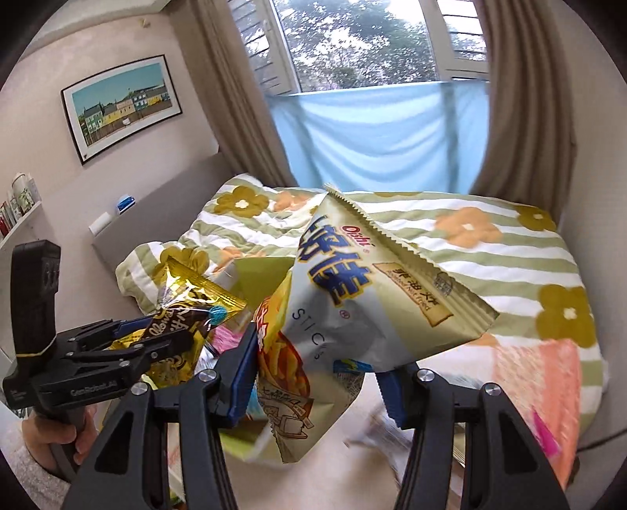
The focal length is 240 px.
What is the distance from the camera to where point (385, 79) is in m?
1.00

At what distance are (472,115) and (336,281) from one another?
4.796 feet

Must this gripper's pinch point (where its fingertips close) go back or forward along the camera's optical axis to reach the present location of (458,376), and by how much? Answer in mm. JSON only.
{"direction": "forward", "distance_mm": 152}

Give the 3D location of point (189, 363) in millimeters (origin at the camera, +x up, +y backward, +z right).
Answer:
(-75, -158, -98)

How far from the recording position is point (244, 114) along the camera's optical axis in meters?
1.24

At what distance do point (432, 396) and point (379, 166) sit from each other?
4.966ft

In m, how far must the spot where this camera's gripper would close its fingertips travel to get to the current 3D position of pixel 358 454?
0.26

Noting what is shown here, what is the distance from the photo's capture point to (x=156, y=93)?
93.8cm

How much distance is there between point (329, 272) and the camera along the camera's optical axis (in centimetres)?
8.1

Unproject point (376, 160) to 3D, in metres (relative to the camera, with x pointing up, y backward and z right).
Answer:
(0.656, -1.350, 0.382)

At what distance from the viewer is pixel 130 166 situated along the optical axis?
0.96 meters

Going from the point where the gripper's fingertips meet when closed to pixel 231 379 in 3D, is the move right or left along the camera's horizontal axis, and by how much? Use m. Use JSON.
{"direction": "left", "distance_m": 0.030}

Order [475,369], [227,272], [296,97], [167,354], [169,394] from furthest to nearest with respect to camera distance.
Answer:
[296,97] → [227,272] → [475,369] → [167,354] → [169,394]

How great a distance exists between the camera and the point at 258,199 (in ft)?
4.27

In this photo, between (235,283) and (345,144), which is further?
(345,144)

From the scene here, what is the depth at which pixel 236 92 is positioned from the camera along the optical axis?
1.13 meters

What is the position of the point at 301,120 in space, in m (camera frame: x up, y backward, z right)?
(0.948, -1.347, -0.085)

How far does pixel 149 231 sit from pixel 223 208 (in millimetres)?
435

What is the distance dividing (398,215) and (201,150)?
132.8 cm

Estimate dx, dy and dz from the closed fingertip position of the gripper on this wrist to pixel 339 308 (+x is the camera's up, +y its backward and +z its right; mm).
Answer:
(23, 50, 7)

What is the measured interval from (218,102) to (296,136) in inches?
23.32

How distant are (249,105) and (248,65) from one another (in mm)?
281

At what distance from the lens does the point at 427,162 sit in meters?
1.22

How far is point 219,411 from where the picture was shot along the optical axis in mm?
60

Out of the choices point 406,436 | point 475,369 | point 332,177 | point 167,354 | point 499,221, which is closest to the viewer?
point 167,354

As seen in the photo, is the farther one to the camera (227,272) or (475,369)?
(227,272)
